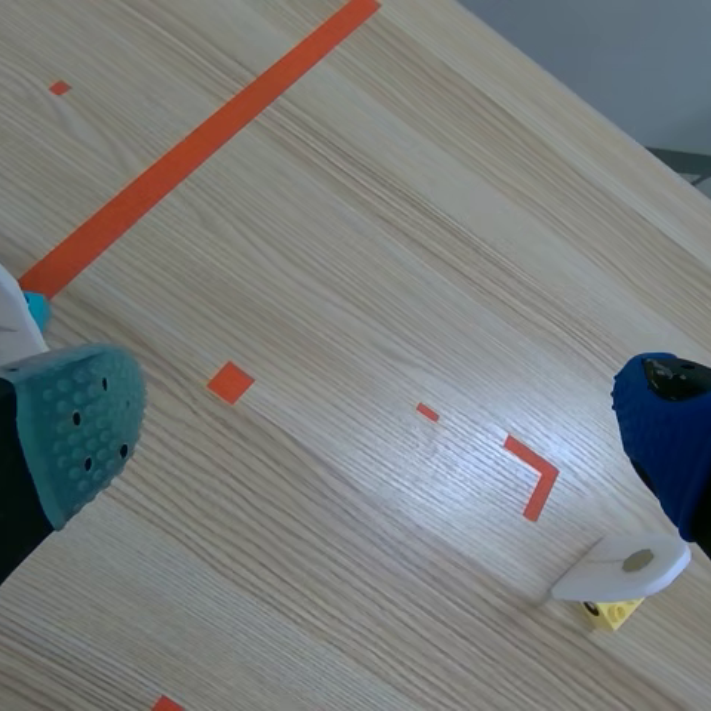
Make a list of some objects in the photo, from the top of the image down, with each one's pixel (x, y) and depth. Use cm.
1. white plastic part: [640, 566]; 31.3 cm
2. yellow block: [608, 616]; 34.5 cm

